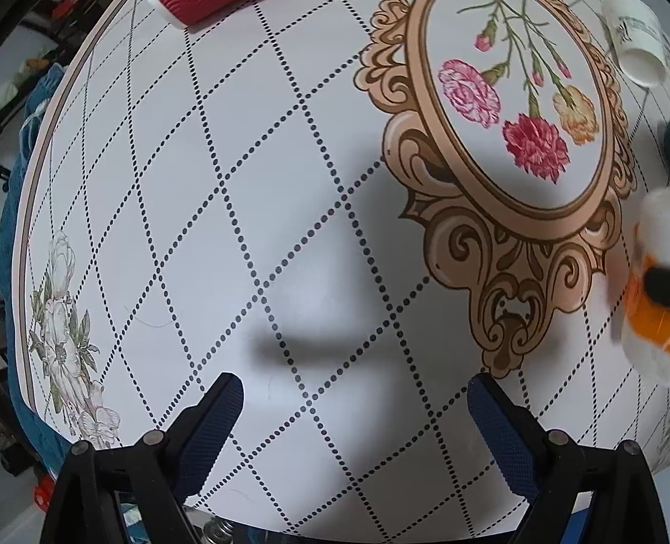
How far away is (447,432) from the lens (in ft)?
0.496

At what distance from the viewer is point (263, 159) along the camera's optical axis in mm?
159

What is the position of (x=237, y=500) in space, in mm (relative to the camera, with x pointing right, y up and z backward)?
(-76, -166, -163)

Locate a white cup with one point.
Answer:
[634, 39]

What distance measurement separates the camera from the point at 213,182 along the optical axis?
162mm

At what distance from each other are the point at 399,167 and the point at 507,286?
0.091 metres

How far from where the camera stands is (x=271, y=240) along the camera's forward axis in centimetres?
15.9

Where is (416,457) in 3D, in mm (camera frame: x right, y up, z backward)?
(49, -115, -153)

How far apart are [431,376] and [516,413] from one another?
8.2 cm

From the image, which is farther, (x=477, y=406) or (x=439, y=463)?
(x=439, y=463)

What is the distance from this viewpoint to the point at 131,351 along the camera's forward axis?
16.8 centimetres

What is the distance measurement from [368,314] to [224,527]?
21.4 centimetres

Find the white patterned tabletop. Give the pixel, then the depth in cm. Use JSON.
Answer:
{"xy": [302, 203], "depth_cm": 15.8}

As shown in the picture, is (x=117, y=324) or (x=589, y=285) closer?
(x=589, y=285)

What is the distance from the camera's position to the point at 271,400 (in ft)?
0.522

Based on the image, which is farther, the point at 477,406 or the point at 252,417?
the point at 252,417

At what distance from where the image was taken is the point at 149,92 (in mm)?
165

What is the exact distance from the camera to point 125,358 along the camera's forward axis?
0.168 meters

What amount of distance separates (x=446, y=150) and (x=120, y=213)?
0.714ft
